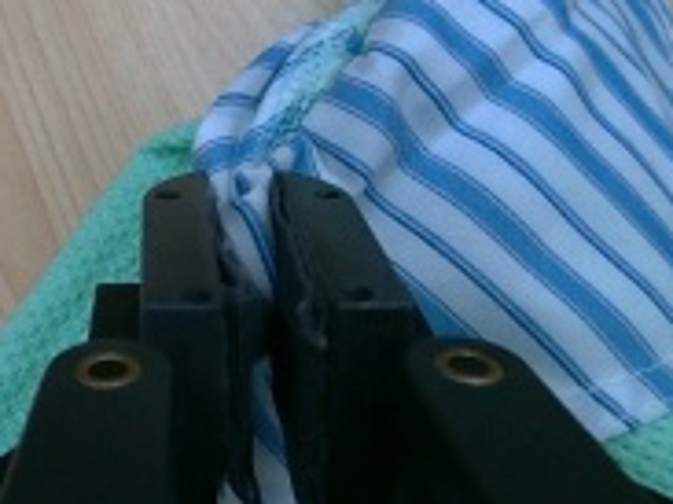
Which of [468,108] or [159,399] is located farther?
[468,108]

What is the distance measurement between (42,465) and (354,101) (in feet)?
0.25

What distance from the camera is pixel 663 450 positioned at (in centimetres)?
13.0

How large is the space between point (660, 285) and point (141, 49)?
106 mm

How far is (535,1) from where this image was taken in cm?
12.9

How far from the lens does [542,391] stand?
2.83 inches

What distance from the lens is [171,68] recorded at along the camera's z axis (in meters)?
0.17

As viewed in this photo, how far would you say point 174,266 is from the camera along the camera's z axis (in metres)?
0.08

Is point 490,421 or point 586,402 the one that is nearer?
point 490,421

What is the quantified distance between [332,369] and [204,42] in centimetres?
11.0

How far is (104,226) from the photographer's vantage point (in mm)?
147

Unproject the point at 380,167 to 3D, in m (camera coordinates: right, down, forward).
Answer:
(0.006, -0.013, 0.120)

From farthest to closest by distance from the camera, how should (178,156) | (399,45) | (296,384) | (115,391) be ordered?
(178,156)
(399,45)
(296,384)
(115,391)

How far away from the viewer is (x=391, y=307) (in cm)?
7.8

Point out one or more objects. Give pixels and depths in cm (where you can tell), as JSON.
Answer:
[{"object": "blue-and-white striped cloth", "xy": [520, 112], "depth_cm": 12.5}, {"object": "green mesh cloth", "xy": [42, 332]}]

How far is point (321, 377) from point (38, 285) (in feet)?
0.27

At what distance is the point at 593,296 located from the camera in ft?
0.42

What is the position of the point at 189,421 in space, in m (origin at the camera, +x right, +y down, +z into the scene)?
(-0.014, 0.016, 0.077)
